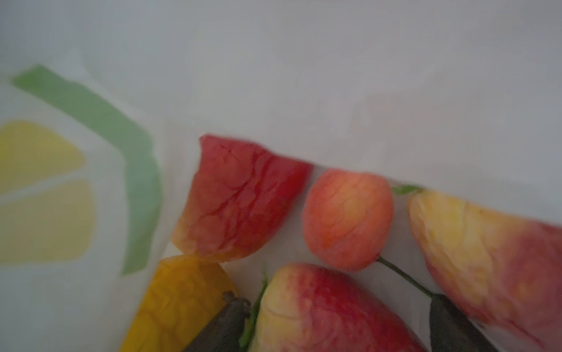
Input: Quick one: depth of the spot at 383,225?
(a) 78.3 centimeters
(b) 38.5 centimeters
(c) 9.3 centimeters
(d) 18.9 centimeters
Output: (c)
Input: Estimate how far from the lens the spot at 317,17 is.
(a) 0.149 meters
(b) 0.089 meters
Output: (a)
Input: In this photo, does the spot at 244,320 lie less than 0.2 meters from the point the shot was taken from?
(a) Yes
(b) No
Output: (a)
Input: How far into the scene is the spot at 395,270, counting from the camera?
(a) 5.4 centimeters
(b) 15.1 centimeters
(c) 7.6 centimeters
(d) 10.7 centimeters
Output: (d)
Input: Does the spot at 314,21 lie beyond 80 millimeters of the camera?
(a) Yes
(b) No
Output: (a)
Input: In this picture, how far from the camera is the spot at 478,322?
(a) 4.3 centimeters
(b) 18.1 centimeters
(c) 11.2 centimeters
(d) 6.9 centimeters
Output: (d)
